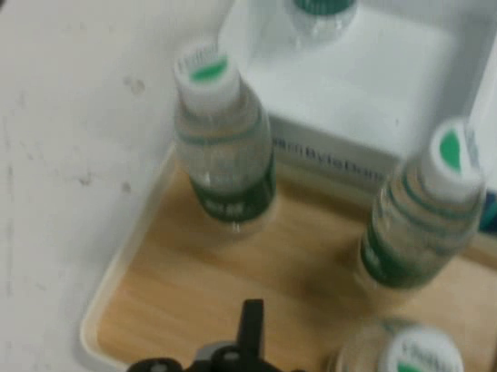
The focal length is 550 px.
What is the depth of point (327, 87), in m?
0.482
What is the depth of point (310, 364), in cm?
40.9
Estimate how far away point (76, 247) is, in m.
0.445
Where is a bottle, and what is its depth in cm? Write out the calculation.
Position in the image: (223, 131)
Endpoints: (175, 143), (269, 128)
Span in the image = sqrt((269 - 175)**2 + (143 - 128)**2) = 95 px
Real span ~ 5.6 cm
Depth = focal length * real span / span in the image = 550 * 5.6 / 95 = 32.4 cm
